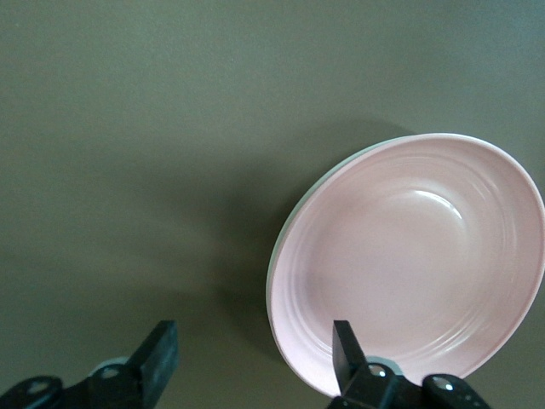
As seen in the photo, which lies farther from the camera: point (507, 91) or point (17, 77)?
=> Looks like point (507, 91).
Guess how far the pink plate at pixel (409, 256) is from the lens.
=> About 233 mm.
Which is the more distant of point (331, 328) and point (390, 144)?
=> Point (331, 328) is further away.
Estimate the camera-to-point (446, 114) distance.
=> It's 221 mm away.
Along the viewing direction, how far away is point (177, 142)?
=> I'd say 198 mm.
